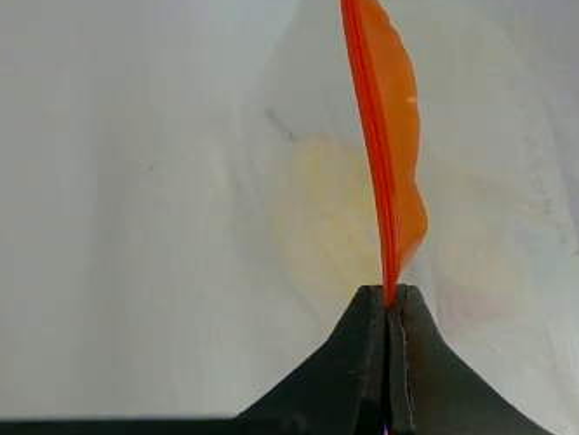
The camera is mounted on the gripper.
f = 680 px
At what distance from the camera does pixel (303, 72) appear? Its depth is about 42.6 centimetres.
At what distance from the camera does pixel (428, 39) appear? Its depth is about 42.9 centimetres.
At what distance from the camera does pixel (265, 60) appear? Its depth is about 43.0 centimetres.
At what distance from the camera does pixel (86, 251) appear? Its depth is about 41.1 centimetres.
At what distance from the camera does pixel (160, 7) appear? Its depth is about 44.2 centimetres.
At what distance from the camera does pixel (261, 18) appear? Its depth is about 43.7 centimetres.
